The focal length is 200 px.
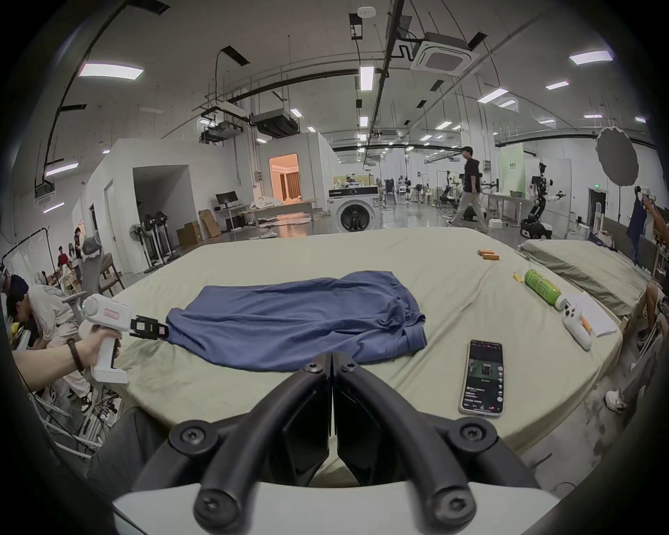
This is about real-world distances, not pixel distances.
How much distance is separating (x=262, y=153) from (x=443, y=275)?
25.819 feet

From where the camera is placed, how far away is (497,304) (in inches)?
15.02

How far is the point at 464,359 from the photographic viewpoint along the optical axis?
27.2cm

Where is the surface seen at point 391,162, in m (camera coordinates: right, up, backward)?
(2.312, 4.282, -7.106)

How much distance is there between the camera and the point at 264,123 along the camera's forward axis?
4.799 m

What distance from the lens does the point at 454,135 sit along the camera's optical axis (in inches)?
239.01

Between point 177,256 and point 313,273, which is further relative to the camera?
point 177,256

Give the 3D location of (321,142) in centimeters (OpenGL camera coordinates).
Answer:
(-48.6, 468.1, -644.6)

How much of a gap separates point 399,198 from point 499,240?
17.193ft

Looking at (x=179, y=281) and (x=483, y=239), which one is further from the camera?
(x=483, y=239)

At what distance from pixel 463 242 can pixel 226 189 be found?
709.0 centimetres

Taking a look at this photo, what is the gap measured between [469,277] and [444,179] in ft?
26.740

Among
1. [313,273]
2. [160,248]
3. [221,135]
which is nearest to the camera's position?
[313,273]

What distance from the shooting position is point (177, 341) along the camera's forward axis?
366 millimetres

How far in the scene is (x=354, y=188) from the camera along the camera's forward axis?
2.151 m

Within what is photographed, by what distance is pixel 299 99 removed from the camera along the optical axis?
592.4 centimetres

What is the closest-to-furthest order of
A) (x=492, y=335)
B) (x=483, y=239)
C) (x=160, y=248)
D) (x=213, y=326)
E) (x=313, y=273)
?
(x=492, y=335) → (x=213, y=326) → (x=313, y=273) → (x=483, y=239) → (x=160, y=248)

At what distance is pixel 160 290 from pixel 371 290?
85.1 centimetres

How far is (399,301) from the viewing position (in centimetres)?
41.9

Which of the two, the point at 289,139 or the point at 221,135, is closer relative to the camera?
the point at 221,135

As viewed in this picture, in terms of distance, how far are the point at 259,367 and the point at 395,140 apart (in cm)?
904.6

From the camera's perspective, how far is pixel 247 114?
422.9cm

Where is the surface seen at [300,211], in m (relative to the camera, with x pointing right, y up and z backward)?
(-0.417, 0.691, -2.324)
